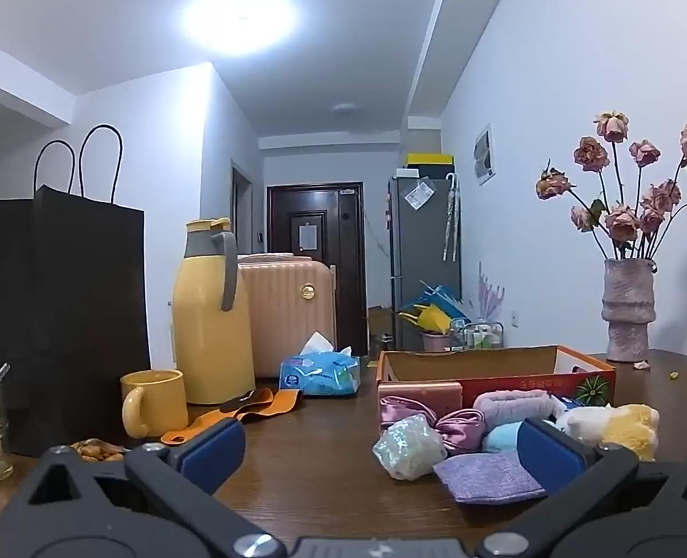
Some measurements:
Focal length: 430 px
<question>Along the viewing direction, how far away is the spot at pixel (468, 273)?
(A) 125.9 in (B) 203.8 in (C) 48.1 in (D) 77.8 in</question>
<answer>(A) 125.9 in</answer>
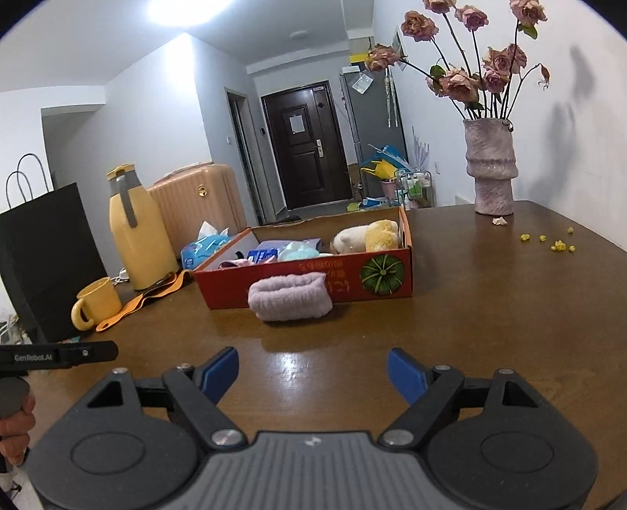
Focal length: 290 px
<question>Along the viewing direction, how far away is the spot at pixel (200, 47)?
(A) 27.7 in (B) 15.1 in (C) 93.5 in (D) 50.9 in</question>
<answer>(C) 93.5 in</answer>
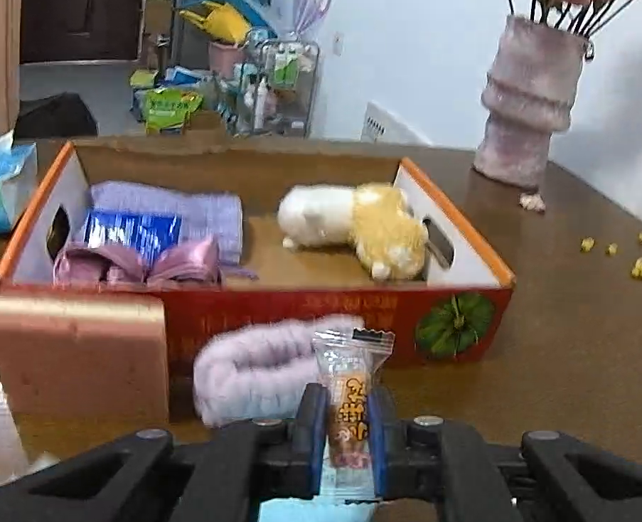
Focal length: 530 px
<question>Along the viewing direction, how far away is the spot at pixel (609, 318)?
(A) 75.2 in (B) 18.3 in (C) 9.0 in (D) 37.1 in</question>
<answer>(B) 18.3 in</answer>
